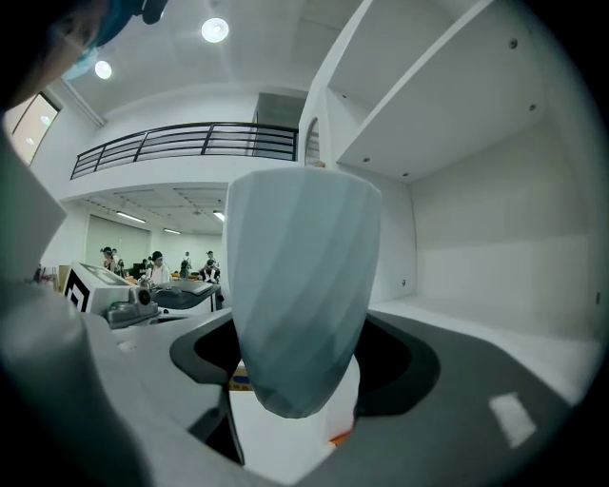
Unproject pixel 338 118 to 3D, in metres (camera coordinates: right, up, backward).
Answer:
(0.089, 0.324, -0.303)

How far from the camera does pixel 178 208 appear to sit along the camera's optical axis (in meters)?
2.86

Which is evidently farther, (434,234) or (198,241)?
(198,241)

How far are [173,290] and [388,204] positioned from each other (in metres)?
1.46

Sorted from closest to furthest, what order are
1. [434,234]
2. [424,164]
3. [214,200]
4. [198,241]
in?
[424,164] < [434,234] < [214,200] < [198,241]

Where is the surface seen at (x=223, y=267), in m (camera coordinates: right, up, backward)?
(-1.013, -0.324, -1.642)

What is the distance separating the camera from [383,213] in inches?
11.85

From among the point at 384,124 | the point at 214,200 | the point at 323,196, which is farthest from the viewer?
the point at 214,200

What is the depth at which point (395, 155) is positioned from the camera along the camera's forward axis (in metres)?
0.24

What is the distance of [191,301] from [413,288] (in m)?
1.25

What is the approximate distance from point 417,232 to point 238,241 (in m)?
0.42

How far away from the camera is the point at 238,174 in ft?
6.28

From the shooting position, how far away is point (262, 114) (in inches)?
117.46

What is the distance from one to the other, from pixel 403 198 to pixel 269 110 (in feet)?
14.84

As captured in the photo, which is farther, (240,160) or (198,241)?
(198,241)

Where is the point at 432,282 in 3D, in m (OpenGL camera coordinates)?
(0.305, -0.096, -0.269)

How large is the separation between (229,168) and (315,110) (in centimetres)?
201.9

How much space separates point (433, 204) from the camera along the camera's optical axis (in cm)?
27.2

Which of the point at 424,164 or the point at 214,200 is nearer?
the point at 424,164

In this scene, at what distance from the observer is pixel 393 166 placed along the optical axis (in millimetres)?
275

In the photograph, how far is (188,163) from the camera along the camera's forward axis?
68.41 inches

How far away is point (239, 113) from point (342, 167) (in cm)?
335.8

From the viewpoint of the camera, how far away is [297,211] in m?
0.04
